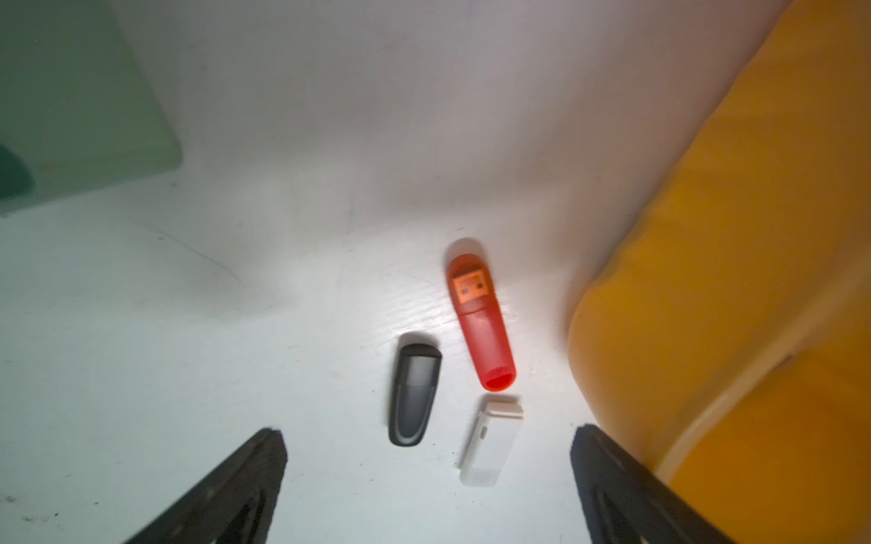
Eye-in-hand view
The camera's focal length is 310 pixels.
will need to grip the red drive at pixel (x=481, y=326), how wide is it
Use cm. around 1.7 centimeters
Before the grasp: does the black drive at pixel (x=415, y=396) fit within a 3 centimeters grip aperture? yes
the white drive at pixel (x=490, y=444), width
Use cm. around 2.2 centimeters
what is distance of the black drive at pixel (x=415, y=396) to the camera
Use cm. around 13.5 centimeters
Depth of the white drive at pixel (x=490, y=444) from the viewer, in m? around 0.154 meters
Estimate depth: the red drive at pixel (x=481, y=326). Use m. around 0.122 meters
